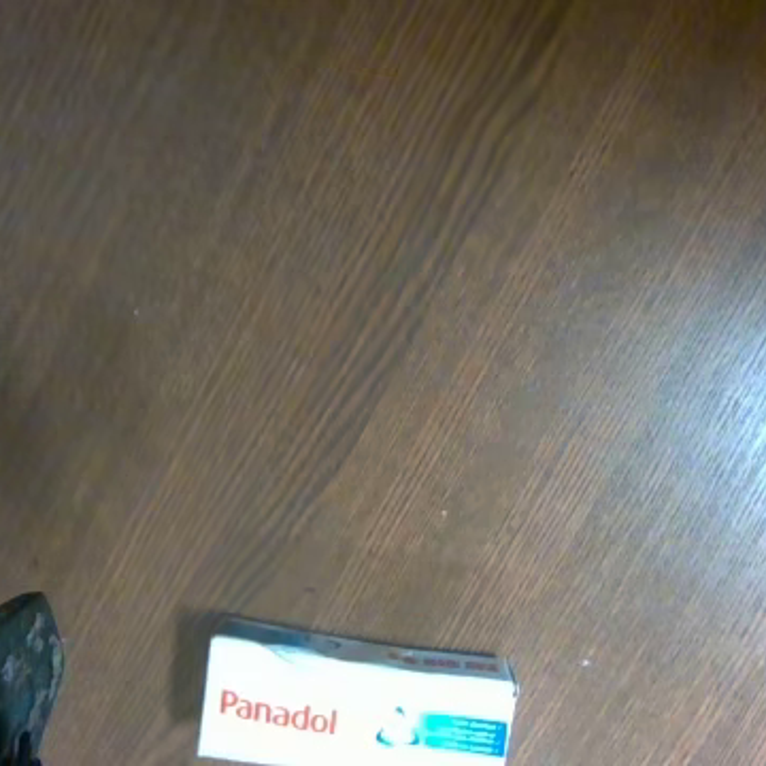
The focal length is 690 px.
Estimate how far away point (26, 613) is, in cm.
8.6
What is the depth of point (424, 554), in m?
0.295
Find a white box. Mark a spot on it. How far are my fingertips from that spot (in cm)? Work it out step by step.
Where the fingertips would meet: at (390, 634), depth: about 9.5 cm
White box: at (320, 698), depth: about 26.9 cm
Ahead = object depth - fingertip depth = 26.9 - 9.5 = 17.4 cm
Right of the fingertips: about -2.8 cm
Down from the fingertips: about 8.9 cm
Straight-line distance = sqrt(ahead^2 + right^2 + down^2) = sqrt(17.4^2 + (-2.8)^2 + 8.9^2) = 19.7 cm
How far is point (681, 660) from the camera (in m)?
0.293
